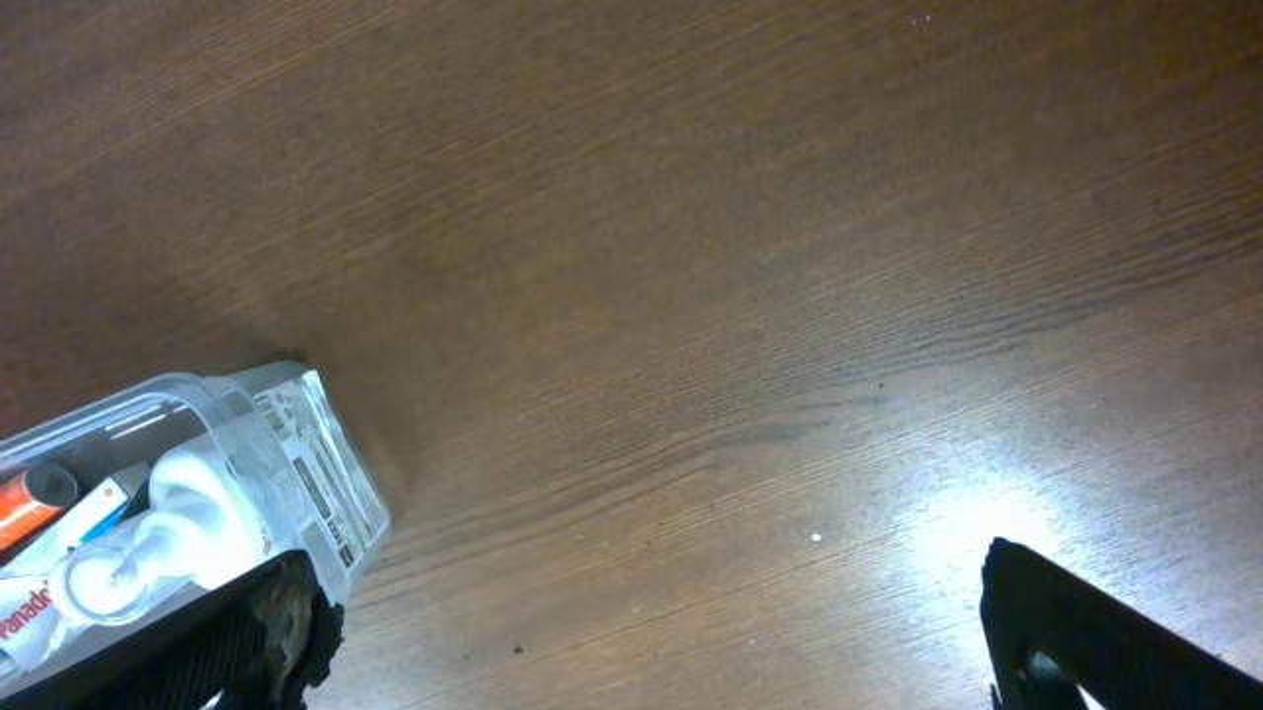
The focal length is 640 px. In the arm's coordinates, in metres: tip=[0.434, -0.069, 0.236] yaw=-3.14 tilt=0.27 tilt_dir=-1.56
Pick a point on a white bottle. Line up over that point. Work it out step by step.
White bottle: pixel (194, 541)
Where the gripper would land: (630, 343)
Error right in the image ≈ -0.167 m
Error up in the image ≈ -0.063 m
Image right, in the arm's axes = (cos(yaw), sin(yaw)) = (cos(-3.14), sin(-3.14)) = (-1.000, -0.002)
Image up, in the arm's axes = (-sin(yaw), cos(yaw)) = (0.002, -1.000)
Move = error right * image right + error up * image up = -0.167 * (-1.000, -0.002) + (-0.063) * (0.002, -1.000) = (0.167, 0.063) m
New position = tip + move = (0.434, -0.069) + (0.167, 0.063) = (0.601, -0.006) m
Distance to move = sqrt(0.167^2 + 0.063^2) = 0.178 m
Lined up before the move (within 0.02 m)? 0.178 >= 0.02, so no
